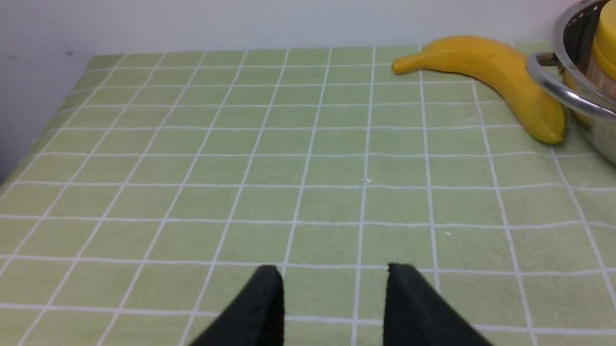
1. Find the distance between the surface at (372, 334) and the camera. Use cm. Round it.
25 centimeters
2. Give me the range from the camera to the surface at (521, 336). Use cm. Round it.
25 centimeters
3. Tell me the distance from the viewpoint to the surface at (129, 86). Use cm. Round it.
47 centimeters
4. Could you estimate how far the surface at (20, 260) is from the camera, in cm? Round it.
31 centimeters
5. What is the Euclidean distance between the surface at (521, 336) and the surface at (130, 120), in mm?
332 millimeters
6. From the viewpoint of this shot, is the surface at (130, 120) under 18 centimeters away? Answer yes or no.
no
